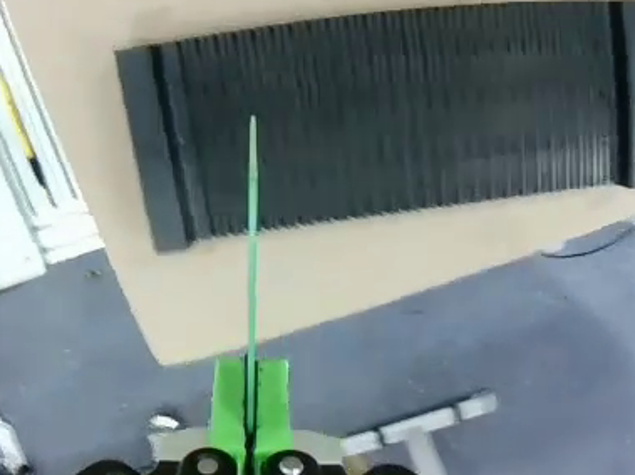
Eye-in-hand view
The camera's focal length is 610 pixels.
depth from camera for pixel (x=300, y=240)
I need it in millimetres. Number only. 563
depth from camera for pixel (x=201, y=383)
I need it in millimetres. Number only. 1623
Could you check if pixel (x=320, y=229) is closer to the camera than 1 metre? Yes
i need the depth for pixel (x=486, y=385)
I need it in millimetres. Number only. 1710
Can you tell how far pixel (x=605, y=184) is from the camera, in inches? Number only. 21.7
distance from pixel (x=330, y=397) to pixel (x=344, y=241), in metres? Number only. 1.194
